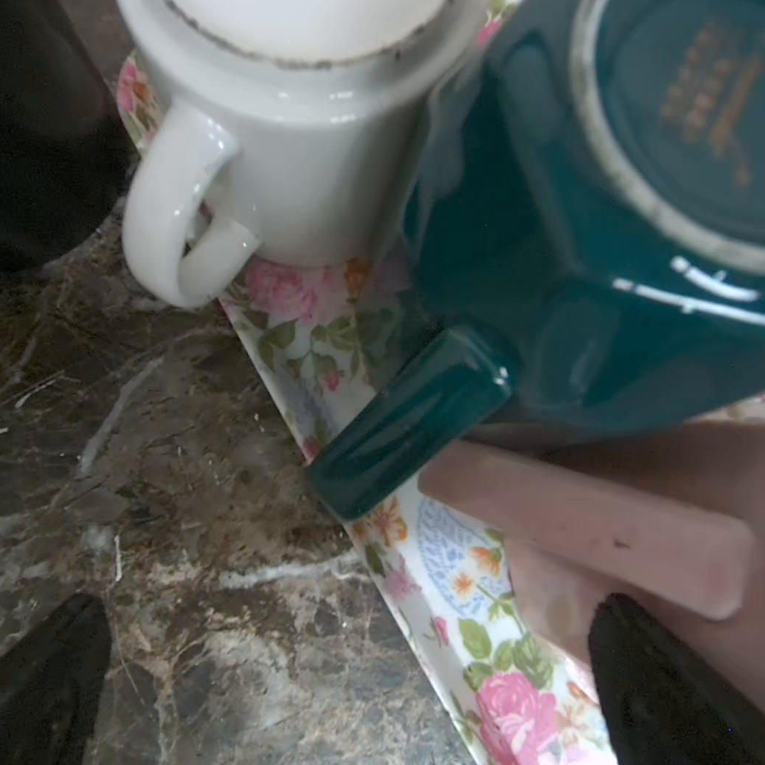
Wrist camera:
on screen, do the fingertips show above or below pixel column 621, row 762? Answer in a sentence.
The fingertips appear above pixel column 621, row 762 in the picture.
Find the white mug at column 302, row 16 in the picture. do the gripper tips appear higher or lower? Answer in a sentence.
In the picture, the gripper tips appear lower than the white mug at column 302, row 16.
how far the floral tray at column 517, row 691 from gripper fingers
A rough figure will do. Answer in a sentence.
The gap between the jaw tips and the floral tray at column 517, row 691 is about 9 cm.
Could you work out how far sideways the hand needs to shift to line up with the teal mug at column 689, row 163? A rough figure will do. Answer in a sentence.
To be in line with the teal mug at column 689, row 163, the fingertips should slide 4 cm right.
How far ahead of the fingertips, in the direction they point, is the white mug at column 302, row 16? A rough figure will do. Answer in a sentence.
Counting only the direction the gripper points, the white mug at column 302, row 16 is ahead of the jaw tips by 5 cm.
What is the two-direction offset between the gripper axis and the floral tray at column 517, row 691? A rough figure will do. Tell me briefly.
It's 5 cm right and 7 cm down.
